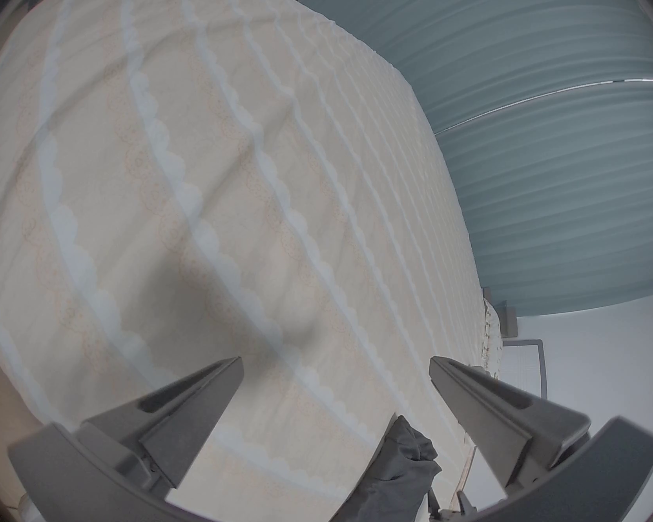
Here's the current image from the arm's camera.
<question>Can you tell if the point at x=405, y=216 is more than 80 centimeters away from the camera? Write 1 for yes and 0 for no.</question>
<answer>0</answer>
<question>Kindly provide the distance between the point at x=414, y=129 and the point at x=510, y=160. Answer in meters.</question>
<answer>About 0.97 meters</answer>
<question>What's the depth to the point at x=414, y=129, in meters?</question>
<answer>About 0.59 meters</answer>
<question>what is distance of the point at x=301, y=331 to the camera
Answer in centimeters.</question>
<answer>About 17 centimeters</answer>
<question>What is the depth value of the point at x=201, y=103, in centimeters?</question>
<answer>About 13 centimeters</answer>
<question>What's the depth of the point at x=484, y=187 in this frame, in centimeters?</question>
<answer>About 113 centimeters</answer>
